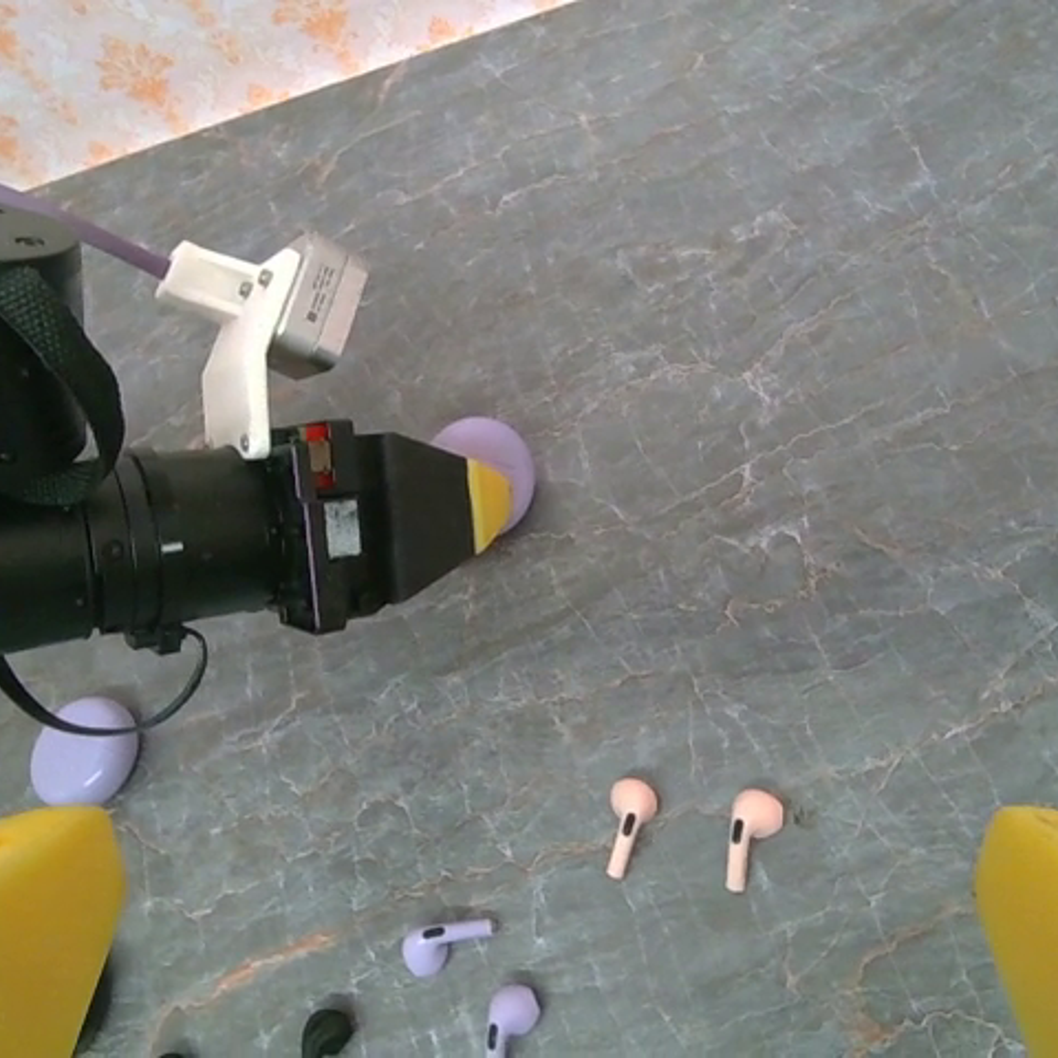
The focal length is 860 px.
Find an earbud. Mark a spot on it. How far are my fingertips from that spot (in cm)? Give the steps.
Where the fingertips would meet: pixel (547, 845), depth ≈ 9.3 cm
Earbud: pixel (426, 946), depth ≈ 29.4 cm
Ahead = object depth − fingertip depth = 29.4 − 9.3 = 20.1 cm
Right of the fingertips ≈ -4.1 cm
Down from the fingertips ≈ 11.0 cm
Total distance = √(ahead² + right² + down²) = √(20.1² + (-4.1)² + 11.0²) = 23.3 cm
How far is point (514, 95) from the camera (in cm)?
49.6
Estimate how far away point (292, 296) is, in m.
0.28
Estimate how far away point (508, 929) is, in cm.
29.8
